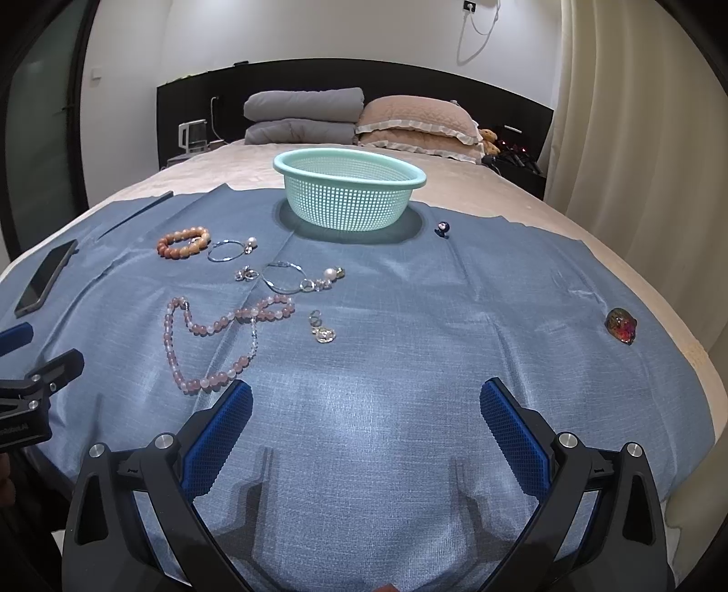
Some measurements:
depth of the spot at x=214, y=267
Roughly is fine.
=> 25 centimetres.
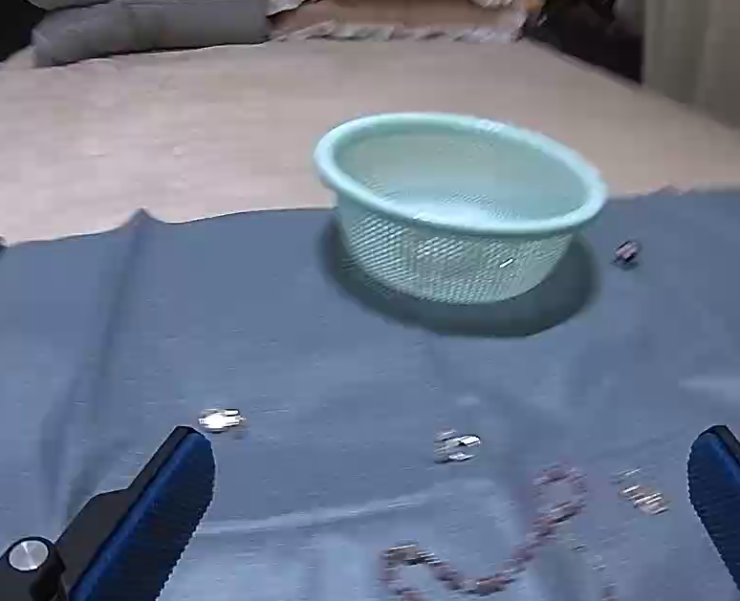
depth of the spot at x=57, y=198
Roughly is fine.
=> 53 centimetres.
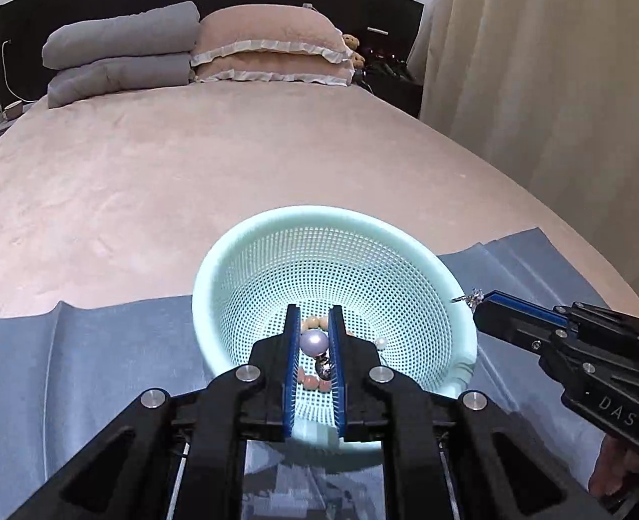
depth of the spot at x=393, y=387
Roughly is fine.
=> 8 centimetres.
